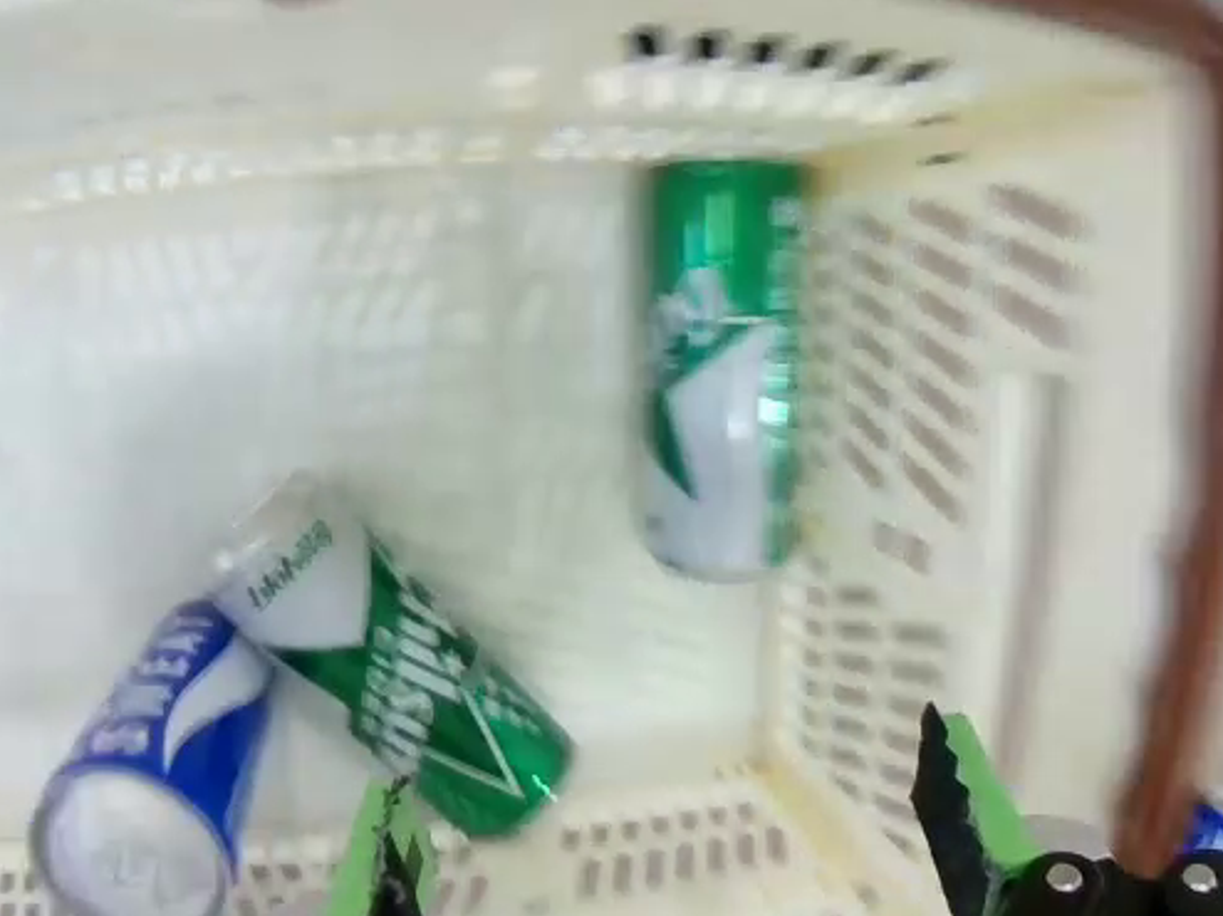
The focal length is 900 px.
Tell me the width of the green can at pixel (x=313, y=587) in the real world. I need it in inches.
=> 1.6
